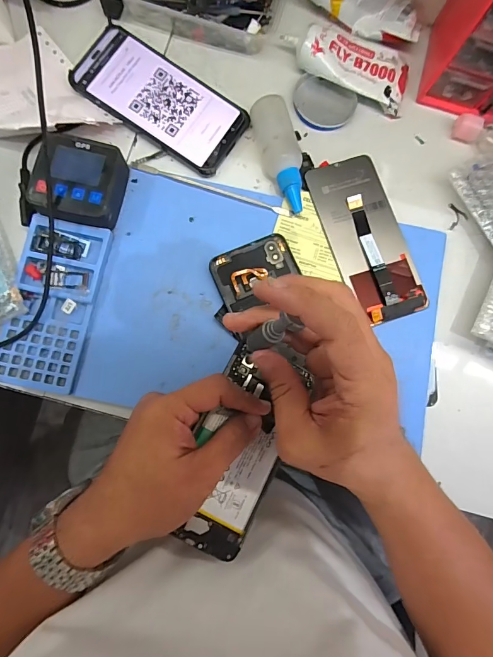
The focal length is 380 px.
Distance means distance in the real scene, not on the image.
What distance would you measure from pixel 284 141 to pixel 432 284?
0.629 feet

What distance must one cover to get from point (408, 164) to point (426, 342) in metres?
0.183

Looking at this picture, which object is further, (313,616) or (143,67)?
(143,67)

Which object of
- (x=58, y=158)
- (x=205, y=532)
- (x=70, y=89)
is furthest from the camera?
(x=70, y=89)

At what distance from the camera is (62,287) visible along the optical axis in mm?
341

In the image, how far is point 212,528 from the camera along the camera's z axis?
0.279m

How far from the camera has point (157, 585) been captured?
0.269 meters

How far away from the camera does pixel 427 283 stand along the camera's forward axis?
364 millimetres

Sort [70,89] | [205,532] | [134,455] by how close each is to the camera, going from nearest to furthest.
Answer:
[134,455]
[205,532]
[70,89]

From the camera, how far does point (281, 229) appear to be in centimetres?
36.3

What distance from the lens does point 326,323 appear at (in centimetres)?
19.9

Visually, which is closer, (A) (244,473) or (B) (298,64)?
(A) (244,473)

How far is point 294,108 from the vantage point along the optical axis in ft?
1.273

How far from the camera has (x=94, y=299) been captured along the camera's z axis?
0.341 metres

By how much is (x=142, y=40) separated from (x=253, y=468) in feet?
1.354

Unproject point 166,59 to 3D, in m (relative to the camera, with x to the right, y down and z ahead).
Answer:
(-0.078, -0.264, 0.377)

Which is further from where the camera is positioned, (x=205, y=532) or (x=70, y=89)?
(x=70, y=89)

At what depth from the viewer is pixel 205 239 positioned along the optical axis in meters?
0.360

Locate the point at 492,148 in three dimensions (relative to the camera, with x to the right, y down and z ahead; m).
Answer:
(0.241, -0.176, 0.376)

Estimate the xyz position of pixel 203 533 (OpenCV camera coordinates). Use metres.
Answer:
(-0.031, 0.147, 0.276)

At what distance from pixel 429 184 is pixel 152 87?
0.951 ft

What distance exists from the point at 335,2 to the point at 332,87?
0.080 metres

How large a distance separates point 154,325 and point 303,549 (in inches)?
8.81
